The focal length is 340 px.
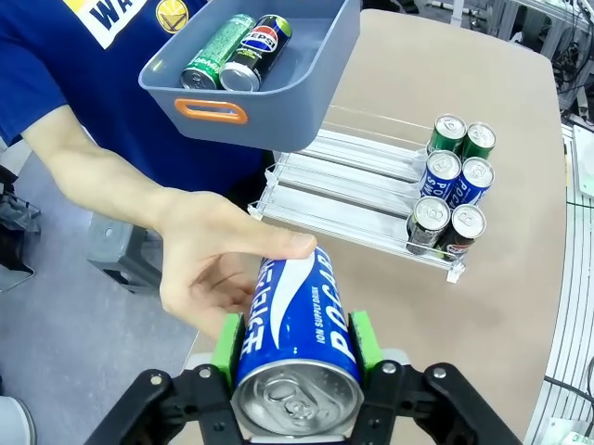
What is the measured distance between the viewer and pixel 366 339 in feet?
0.393

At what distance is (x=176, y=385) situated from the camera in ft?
0.314

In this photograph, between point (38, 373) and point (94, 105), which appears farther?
point (38, 373)

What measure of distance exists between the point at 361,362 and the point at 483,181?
16.15 inches

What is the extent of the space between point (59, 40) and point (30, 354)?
202.3cm

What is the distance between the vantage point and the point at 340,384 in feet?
0.348

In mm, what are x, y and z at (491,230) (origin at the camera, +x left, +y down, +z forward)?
(-351, 9, 536)

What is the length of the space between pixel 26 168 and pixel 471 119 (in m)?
3.101

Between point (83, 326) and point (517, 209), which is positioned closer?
point (517, 209)

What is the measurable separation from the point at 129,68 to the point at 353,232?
0.443 m

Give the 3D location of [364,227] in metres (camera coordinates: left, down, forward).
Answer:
(-0.115, 0.004, 0.570)

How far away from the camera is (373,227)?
22.32 inches

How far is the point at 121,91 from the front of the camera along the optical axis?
0.404m

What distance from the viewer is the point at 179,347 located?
55.77 inches

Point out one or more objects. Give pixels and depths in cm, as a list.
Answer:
- white three-lane dispenser (339, 190): 60.5 cm
- slim blue white-lettered drink can (292, 311): 12.9 cm

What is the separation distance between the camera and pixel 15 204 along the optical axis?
1598mm

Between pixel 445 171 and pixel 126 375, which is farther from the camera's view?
pixel 126 375

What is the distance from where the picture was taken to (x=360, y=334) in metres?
0.123
